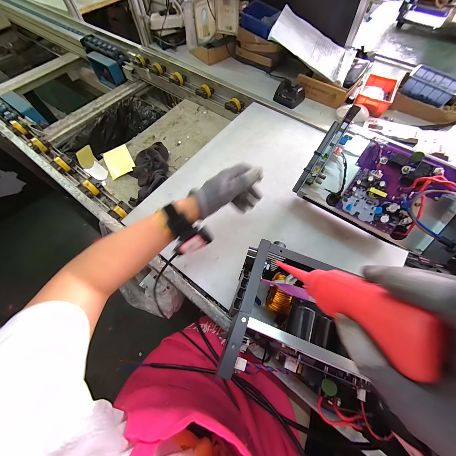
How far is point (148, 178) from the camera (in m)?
0.580
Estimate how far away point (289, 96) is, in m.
0.635
